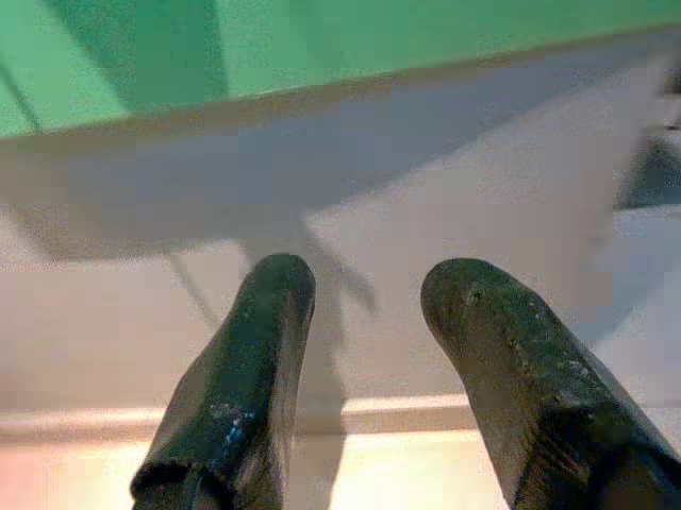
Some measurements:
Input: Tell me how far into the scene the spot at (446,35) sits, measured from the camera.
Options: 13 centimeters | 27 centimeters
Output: 27 centimeters
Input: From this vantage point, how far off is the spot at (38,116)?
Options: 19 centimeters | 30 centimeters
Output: 30 centimeters
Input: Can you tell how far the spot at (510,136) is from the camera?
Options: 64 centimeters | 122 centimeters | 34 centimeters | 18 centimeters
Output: 34 centimeters
